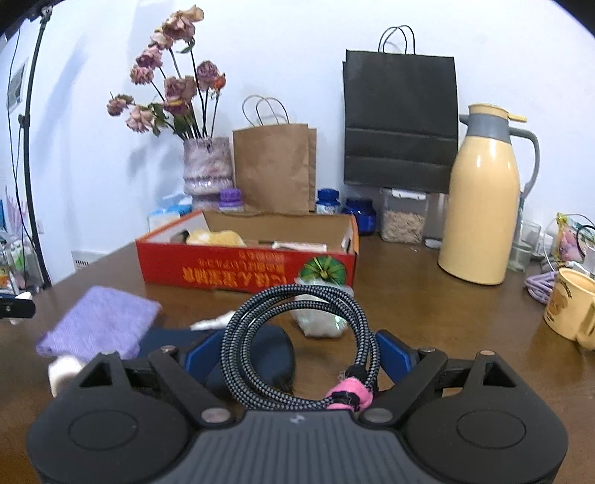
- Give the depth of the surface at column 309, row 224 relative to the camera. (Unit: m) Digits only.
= 0.540
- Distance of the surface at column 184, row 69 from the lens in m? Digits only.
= 0.622
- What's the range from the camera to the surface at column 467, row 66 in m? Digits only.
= 0.470
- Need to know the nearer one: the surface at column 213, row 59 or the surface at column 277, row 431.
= surface at column 277, row 431
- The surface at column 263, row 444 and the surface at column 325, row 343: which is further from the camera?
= surface at column 325, row 343
